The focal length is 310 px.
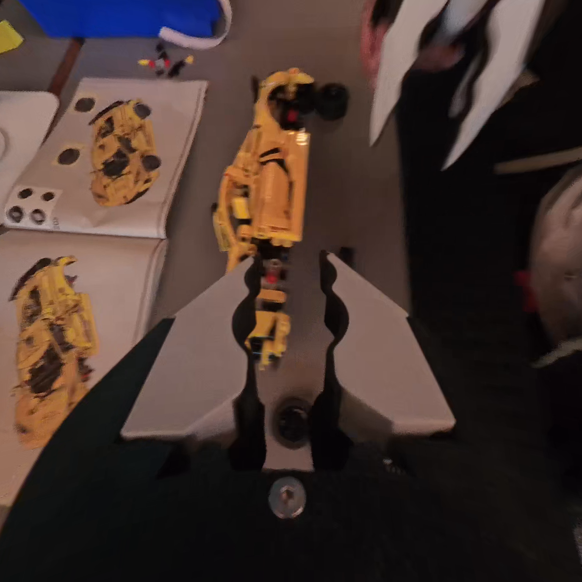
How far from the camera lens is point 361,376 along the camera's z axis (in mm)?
76

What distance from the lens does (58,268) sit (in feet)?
1.10

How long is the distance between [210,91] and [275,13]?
192 millimetres

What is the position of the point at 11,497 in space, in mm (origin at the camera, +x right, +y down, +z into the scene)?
(-247, 182, 279)

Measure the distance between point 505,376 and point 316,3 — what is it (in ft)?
1.98

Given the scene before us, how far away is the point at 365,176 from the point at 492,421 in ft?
1.18

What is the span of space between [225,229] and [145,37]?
0.45m

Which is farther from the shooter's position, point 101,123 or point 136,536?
point 101,123

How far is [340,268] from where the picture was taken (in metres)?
0.12

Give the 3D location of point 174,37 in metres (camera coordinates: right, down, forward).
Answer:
(-0.174, -0.382, 0.452)

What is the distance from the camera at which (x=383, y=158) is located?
0.39m

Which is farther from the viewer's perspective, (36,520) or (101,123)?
(101,123)

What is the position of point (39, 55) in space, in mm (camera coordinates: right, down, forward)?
(-390, -368, 472)

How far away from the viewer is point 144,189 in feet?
1.21

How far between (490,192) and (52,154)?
0.53 meters

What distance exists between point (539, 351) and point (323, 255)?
343mm

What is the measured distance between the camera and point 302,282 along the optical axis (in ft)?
1.11

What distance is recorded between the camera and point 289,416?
0.930 feet

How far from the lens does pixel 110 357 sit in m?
0.32

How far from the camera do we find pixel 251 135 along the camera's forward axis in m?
0.28
